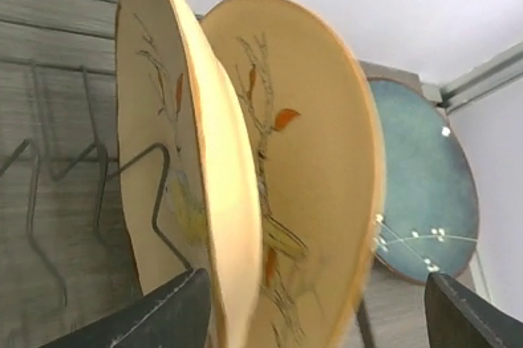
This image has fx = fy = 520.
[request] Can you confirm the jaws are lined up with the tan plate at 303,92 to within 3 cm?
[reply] yes
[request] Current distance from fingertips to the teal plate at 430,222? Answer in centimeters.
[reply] 39.9 cm
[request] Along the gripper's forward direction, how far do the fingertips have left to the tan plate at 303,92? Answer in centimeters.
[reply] 10.9 cm
